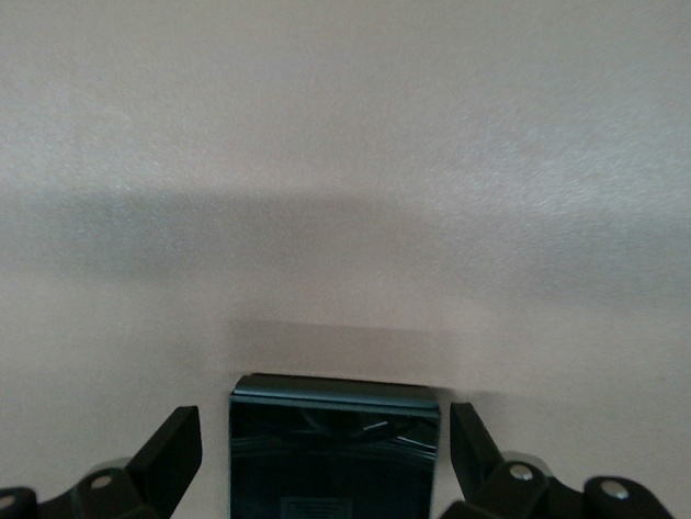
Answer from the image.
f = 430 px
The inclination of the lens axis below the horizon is 82°.
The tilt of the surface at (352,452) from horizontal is 1°.
